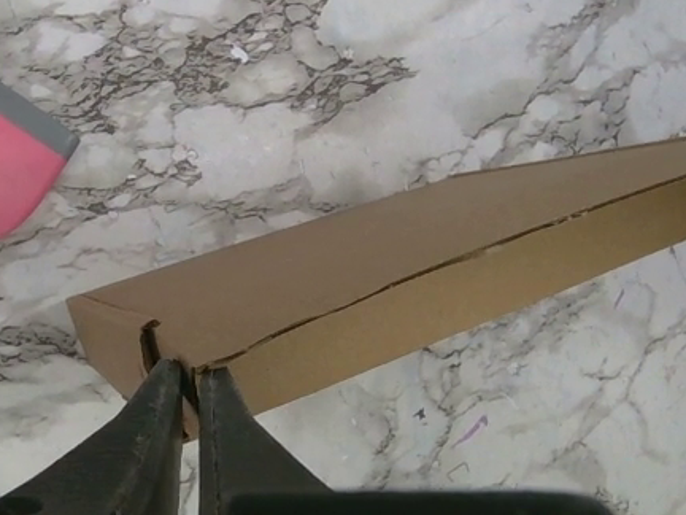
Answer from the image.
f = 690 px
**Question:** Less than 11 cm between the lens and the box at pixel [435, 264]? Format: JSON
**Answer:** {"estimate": false}

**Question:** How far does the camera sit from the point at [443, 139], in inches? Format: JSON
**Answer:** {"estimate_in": 14.1}

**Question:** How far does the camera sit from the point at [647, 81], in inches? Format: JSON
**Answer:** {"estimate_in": 16.8}

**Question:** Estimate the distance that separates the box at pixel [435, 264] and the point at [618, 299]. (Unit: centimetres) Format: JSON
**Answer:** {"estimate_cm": 26.4}

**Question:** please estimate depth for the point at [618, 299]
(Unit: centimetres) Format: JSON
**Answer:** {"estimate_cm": 41.9}

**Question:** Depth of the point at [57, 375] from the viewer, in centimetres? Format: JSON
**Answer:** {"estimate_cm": 26.5}

